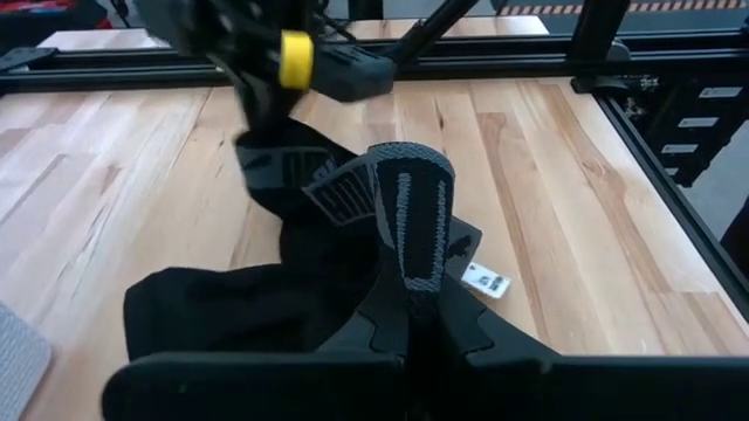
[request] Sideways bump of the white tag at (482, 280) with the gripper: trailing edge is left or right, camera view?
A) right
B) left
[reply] B
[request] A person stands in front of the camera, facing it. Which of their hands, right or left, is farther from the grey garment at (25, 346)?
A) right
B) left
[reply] B
